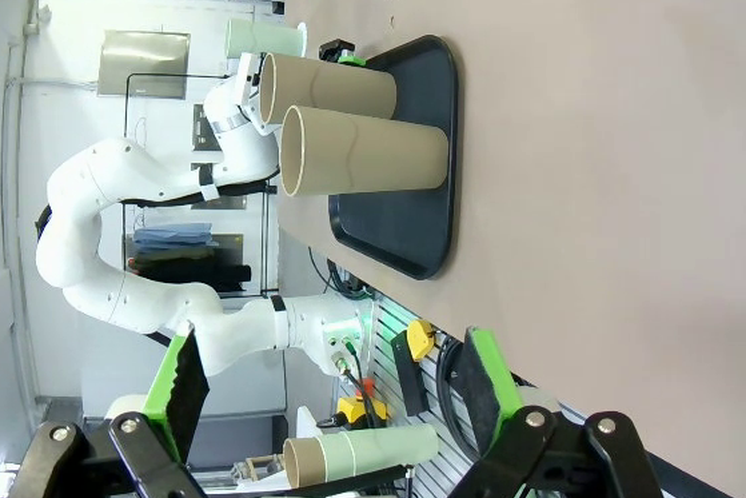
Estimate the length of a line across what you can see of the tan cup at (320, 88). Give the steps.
Physical size ≈ 16.5 cm
Edge pixels: (260, 88), (395, 88)
Apparent size = 395 − 260 = 135 px
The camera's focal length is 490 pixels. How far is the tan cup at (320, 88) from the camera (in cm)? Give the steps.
Distance from the camera = focal length × physical size / apparent size = 490 × 16.5 / 135 = 59.9 cm
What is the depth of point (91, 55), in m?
3.981
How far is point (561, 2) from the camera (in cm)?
32.2
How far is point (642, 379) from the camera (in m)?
0.253
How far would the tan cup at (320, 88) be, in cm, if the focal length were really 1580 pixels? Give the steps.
Distance from the camera = focal length × physical size / apparent size = 1580 × 16.5 / 135 = 193.1 cm
